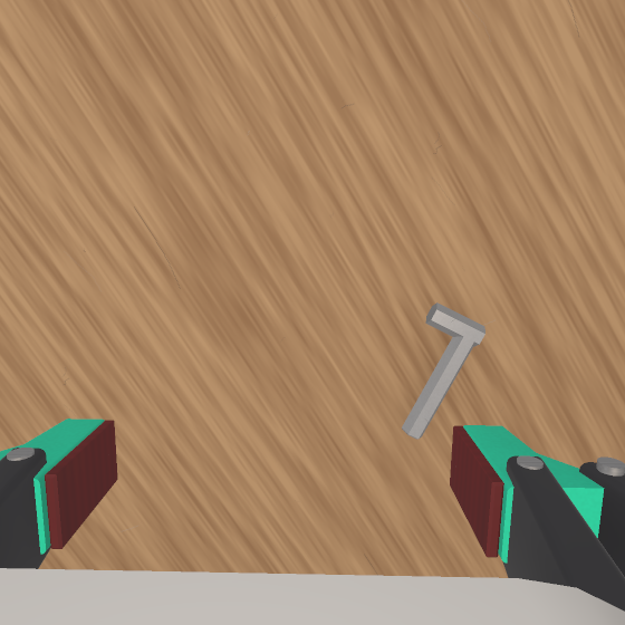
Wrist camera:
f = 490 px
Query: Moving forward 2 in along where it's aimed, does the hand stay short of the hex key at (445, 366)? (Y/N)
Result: Y
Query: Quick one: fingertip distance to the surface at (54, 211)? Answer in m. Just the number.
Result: 0.133
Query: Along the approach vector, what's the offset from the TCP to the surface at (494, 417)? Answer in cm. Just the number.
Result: 7.7
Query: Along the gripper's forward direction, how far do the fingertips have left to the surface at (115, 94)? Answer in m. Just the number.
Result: 0.076
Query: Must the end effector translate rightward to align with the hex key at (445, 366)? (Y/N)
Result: Y
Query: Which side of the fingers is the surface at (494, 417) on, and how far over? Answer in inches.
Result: 3.1 right
